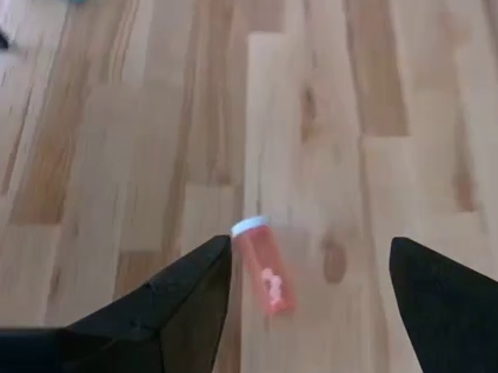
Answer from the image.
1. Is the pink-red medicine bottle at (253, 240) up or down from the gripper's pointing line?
down
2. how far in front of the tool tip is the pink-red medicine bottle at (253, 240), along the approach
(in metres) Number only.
0.141
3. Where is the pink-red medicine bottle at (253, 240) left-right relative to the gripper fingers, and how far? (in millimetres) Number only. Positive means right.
-32
